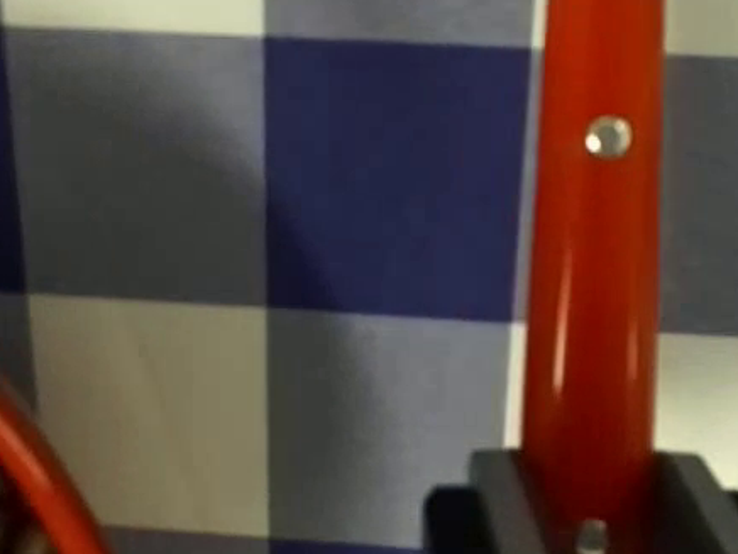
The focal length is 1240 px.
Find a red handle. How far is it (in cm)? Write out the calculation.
Position in the image: (600, 163)
Edge pixels: (528, 300), (656, 305)
Size in the image = √((656 − 528)² + (305 − 300)²) = 128 px
Actual size ≈ 1.6 cm
Depth = focal length × actual size ÷ size in the image = 1240 × 1.6 ÷ 128 = 15.5 cm
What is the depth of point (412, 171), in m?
0.197
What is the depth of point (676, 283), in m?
0.200
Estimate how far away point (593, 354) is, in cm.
15.9
